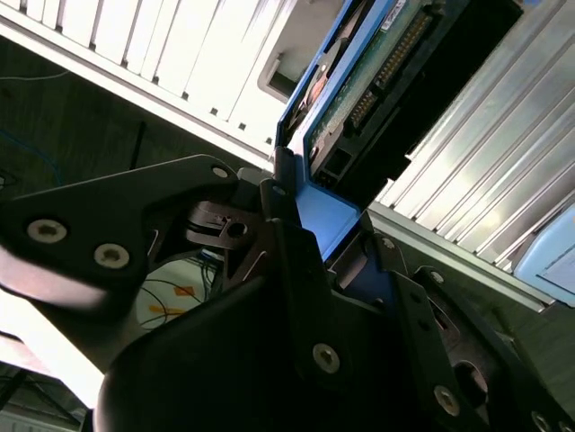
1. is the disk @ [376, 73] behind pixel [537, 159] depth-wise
no
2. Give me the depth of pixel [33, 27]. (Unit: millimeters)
approx. 413 mm
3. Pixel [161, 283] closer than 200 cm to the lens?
yes
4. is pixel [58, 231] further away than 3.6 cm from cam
yes
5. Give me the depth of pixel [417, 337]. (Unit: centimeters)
approx. 8.4 cm
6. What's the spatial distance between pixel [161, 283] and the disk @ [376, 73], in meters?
approx. 1.547 m
